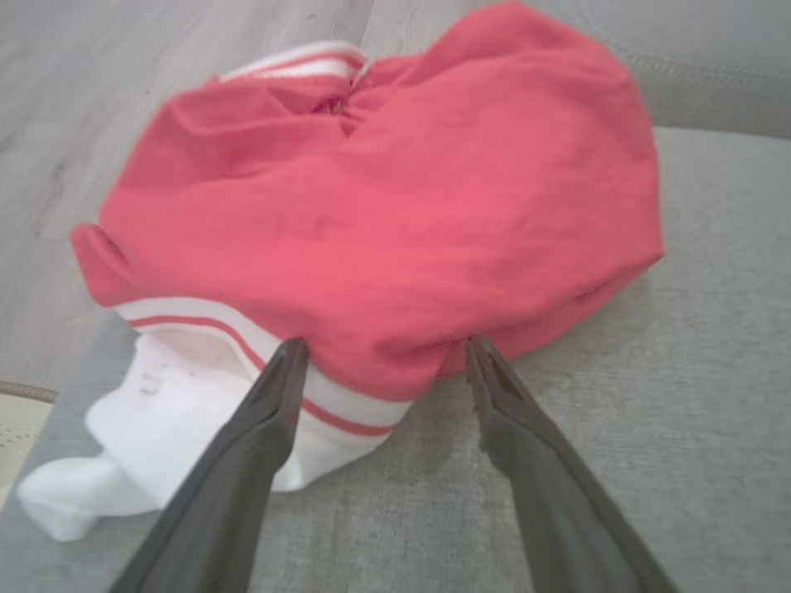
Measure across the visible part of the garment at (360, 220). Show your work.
Physical span ≈ 18.9 cm
Opposite edges: (153, 347), (617, 63)
Apparent span = √((617 - 153)² + (347 - 63)²) = 544 px
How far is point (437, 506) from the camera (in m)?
0.114
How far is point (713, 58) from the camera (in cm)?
30.0
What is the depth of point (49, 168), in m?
0.737
